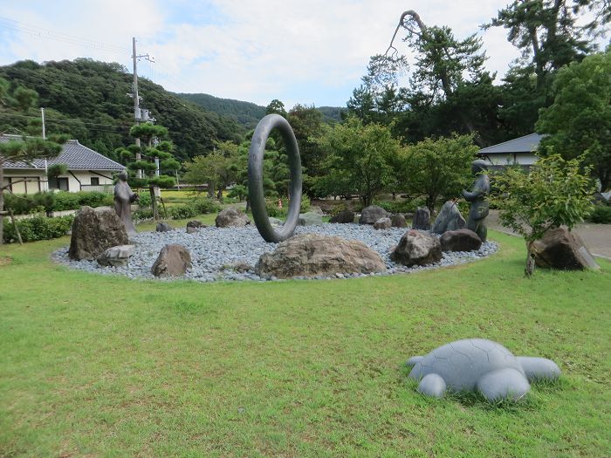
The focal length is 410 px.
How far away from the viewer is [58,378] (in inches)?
141

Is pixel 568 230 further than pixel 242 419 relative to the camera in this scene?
Yes

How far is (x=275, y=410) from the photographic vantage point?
3.04 meters

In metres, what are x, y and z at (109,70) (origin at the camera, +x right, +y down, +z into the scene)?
(-21.28, -17.25, 44.69)

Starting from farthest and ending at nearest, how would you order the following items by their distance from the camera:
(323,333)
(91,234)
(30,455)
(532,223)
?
(91,234), (532,223), (323,333), (30,455)

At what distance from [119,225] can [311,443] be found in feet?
27.8

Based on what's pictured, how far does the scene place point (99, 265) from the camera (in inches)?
336

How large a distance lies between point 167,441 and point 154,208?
609 inches

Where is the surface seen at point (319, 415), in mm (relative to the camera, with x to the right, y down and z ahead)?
(98, 1349, 2971)

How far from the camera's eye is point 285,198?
77.5ft

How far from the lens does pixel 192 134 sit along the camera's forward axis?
4428cm

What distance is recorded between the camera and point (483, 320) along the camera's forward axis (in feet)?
16.4

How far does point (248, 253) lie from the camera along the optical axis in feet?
30.1

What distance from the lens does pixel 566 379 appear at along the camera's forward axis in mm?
3416

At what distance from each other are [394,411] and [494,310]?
9.81ft

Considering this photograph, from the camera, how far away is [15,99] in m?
10.5

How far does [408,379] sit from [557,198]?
15.7ft

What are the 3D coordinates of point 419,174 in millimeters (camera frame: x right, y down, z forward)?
(4456, -2151, 16094)

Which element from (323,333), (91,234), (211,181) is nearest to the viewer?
(323,333)

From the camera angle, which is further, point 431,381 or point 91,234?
point 91,234

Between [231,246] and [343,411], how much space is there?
731cm

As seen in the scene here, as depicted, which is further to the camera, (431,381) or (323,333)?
(323,333)

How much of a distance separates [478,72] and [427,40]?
4.09 m
